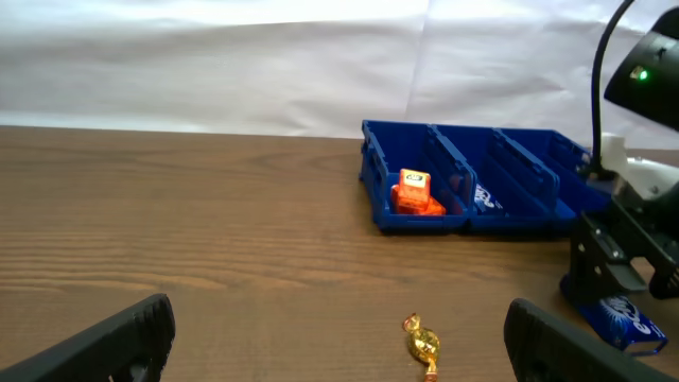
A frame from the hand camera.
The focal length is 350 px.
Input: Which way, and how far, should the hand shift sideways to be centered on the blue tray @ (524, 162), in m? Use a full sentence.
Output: The left-right offset of the blue tray @ (524, 162) with respect to the end effector is 0.218m right.
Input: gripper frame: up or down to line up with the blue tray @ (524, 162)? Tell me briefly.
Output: Move down.
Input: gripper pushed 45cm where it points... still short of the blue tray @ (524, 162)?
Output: No.
